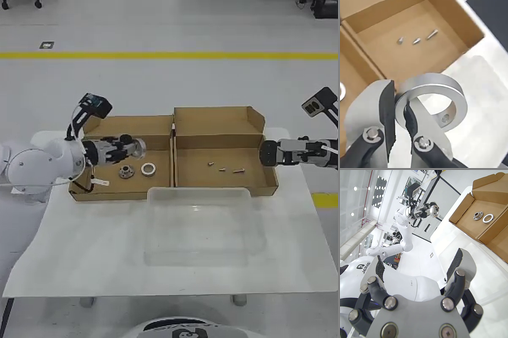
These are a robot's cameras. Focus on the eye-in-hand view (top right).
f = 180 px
(1) which is nearer, the spot at column 427, row 99 or the spot at column 444, row 5
Solution: spot at column 427, row 99
(2) Do you think the spot at column 385, row 6 or the spot at column 418, row 153 is closer to the camera?
Solution: spot at column 418, row 153
(3) The spot at column 396, row 45 — depth, in mm? Just the number.
Solution: 463
(4) Which is nearer in depth, the spot at column 497, row 24 or the spot at column 366, row 119?
Solution: spot at column 366, row 119
